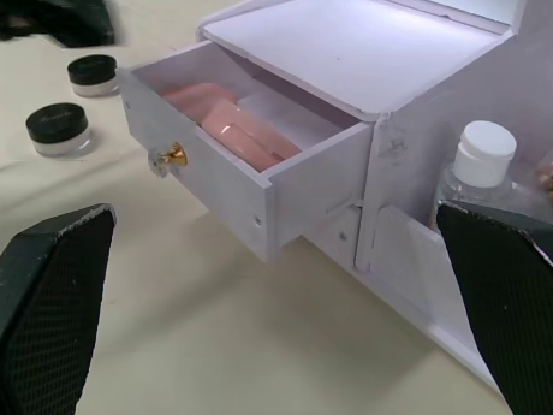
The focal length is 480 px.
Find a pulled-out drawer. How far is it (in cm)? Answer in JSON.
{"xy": [271, 206], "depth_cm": 20.6}
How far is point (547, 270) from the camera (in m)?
0.068
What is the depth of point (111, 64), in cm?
51.6
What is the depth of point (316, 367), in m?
0.260
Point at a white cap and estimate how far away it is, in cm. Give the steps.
Pixel: (487, 149)
Edges: (474, 185), (495, 123)
Size in the image = √((495 - 474)² + (185 - 123)²) = 65 px
Real size ≈ 3.0 cm
Distance = focal length × real size / size in the image = 480 × 3.0 / 65 = 22.2 cm
